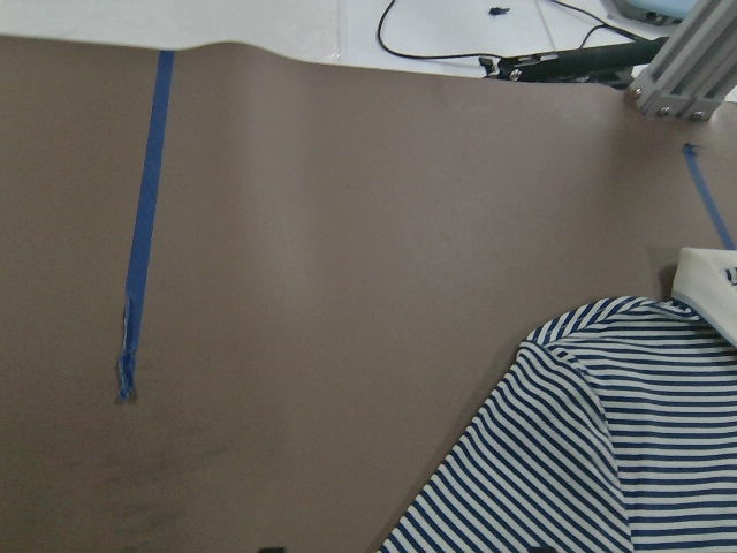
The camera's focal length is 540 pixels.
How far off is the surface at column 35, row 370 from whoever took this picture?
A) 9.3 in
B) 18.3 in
A) 9.3 in
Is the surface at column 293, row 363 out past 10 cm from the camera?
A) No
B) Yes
B) Yes
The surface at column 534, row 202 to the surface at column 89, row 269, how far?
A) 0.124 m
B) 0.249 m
B) 0.249 m
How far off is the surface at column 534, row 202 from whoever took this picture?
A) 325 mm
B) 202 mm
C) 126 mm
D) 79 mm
A) 325 mm
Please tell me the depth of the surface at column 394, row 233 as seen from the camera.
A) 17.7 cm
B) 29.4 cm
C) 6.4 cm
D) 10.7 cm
B) 29.4 cm
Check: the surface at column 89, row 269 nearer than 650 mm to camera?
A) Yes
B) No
A) Yes
